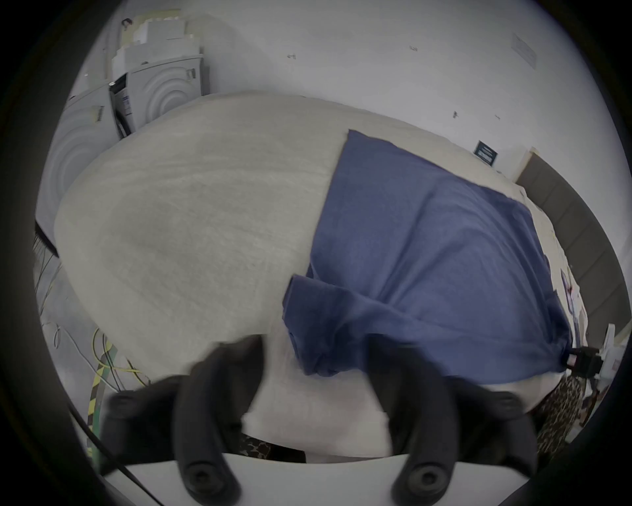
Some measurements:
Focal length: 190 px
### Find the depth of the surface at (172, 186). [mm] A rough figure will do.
206 mm.

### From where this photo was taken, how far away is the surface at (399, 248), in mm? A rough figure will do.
188 mm.

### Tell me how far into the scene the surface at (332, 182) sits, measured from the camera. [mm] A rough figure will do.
239 mm.

